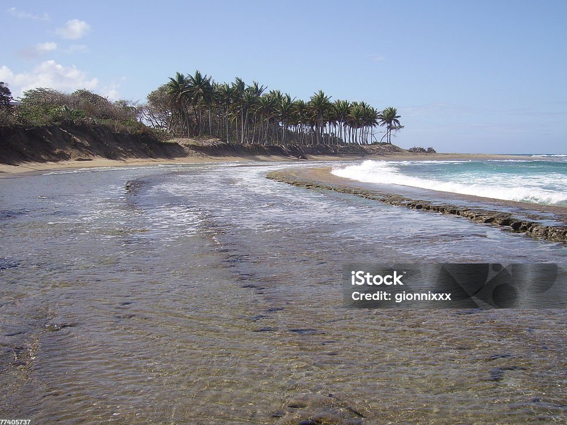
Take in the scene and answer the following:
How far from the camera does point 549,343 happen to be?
330 cm

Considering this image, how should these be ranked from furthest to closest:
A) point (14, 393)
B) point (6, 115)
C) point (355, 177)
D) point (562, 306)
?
point (6, 115)
point (355, 177)
point (562, 306)
point (14, 393)

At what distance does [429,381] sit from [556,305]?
2218mm

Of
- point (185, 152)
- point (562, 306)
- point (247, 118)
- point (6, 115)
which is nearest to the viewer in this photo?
point (562, 306)

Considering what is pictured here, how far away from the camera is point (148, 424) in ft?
7.48

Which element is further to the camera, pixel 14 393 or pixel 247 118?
pixel 247 118

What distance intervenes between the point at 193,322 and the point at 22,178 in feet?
74.1

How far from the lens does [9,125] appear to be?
32.7 m

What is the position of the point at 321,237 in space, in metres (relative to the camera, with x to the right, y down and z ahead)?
(0.64, 0.43, 7.60)

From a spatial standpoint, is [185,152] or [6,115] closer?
[6,115]

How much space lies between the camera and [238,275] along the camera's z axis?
17.1ft

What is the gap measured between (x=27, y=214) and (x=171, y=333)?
8.26m

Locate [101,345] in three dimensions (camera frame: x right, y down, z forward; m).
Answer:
(-1.30, 0.95, 3.21)

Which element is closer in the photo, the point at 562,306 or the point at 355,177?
the point at 562,306

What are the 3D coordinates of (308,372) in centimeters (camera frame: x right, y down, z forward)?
(16, 101, 283)

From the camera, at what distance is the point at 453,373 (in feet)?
9.23

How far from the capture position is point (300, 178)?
22.9 m

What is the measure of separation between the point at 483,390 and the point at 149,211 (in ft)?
31.2

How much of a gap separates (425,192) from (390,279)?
12041mm

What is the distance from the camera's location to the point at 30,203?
1205 cm

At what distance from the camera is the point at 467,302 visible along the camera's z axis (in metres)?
4.31

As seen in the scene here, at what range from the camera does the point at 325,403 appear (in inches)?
97.6

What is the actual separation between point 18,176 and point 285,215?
19742 millimetres
